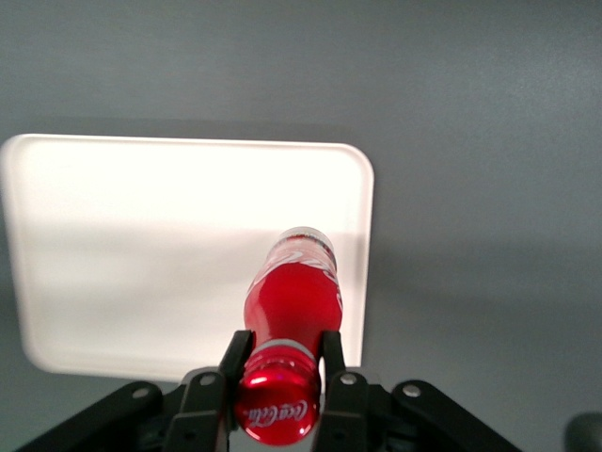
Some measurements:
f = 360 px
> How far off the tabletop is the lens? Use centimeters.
37.2 cm.
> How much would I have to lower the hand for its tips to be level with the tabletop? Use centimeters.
23.2 cm.
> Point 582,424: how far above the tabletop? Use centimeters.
0.0 cm.
